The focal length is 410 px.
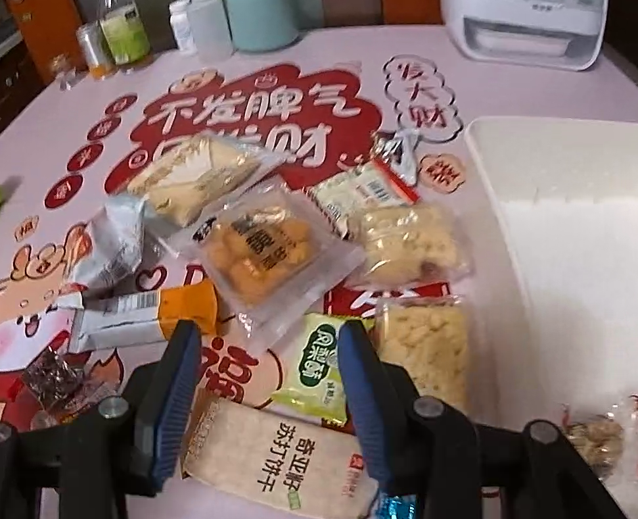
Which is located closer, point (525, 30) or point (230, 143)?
point (230, 143)

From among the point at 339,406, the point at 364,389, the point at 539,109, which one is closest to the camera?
the point at 364,389

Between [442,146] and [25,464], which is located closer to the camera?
[25,464]

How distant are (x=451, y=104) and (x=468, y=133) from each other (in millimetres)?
207

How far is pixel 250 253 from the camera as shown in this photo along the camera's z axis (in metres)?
0.283

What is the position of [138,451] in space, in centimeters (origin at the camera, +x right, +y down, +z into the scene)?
(-3.4, 3.9, 6.8)

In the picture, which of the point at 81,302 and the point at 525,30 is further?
the point at 525,30

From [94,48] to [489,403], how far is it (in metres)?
0.787

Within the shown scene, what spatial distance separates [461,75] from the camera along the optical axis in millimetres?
493

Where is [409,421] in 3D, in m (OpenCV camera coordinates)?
(0.021, 0.036, 0.084)

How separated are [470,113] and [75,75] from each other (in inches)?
29.22

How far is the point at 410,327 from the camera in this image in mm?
252

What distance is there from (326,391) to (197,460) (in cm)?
9.1

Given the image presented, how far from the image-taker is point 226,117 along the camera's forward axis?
1.566 ft

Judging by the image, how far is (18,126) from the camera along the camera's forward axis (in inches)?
22.66

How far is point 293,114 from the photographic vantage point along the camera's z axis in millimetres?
465

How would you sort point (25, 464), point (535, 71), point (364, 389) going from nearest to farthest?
1. point (25, 464)
2. point (364, 389)
3. point (535, 71)

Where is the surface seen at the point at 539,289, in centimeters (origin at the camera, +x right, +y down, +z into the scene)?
(17.5, 2.7, 28.3)

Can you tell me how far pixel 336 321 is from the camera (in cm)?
27.0

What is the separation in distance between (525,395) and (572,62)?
22.04 inches

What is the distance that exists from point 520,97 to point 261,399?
474 millimetres

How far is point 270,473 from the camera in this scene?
0.213 m

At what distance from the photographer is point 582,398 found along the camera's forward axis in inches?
8.92
